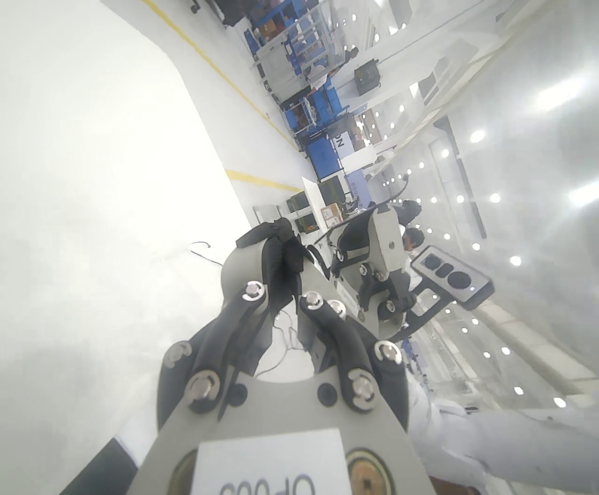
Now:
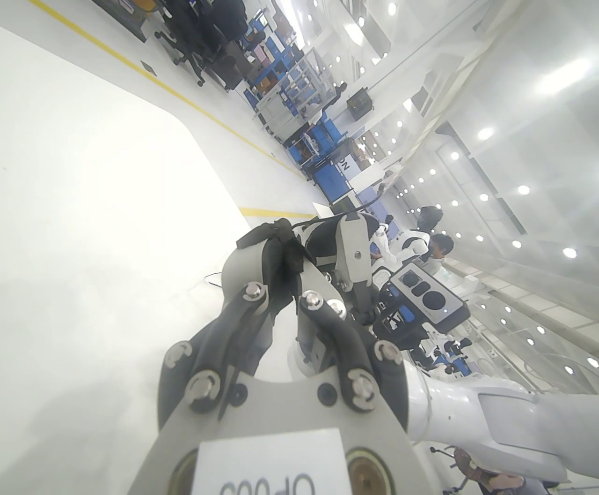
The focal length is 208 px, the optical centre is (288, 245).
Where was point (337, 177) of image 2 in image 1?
[330, 154]
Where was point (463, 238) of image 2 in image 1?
[432, 234]
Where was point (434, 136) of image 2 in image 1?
[430, 129]
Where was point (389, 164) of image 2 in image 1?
[382, 149]
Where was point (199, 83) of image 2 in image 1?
[193, 9]
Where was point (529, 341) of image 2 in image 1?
[464, 329]
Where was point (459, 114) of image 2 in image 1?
[459, 111]
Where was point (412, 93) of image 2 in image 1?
[421, 78]
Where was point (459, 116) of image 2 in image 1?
[459, 113]
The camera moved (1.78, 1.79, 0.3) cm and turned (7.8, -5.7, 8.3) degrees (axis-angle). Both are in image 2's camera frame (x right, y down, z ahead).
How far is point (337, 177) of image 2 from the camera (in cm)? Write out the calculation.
Same point in image 1: (330, 154)
Lens distortion: small
Corrected for the turn = (330, 154) rotated by (-7.8, 5.7, -8.3) degrees = (338, 178)
Disparity in x = 338 - 337 = 1 px, too small to triangulate
Depth: about 593.1 cm
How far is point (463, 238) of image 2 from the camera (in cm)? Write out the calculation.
Same point in image 1: (432, 234)
Lens distortion: small
Corrected for the turn = (432, 234) rotated by (-7.8, 5.7, -8.3) degrees = (463, 239)
Disparity in y = 239 - 238 = 1 px, too small to triangulate
Depth: about 627.2 cm
